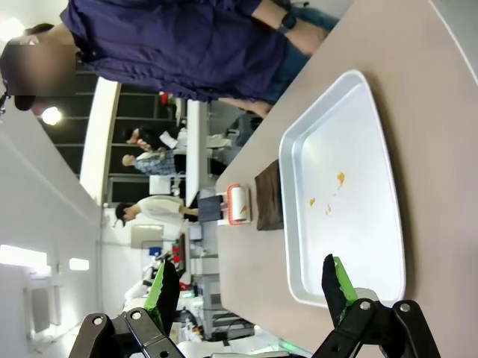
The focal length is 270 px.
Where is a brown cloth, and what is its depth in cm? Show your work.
Location: (267, 180)
Opposite edges: (267, 167), (270, 230)
Size in the image = sqrt((270 - 267)^2 + (230 - 167)^2) = 63 px
Physical size: about 16.6 cm
Depth = focal length * physical size / size in the image = 270 * 16.6 / 63 = 71.1 cm
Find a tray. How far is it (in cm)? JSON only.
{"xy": [340, 205], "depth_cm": 43.8}
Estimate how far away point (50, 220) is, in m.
2.87
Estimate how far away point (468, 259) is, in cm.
20.7
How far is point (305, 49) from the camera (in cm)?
65.6
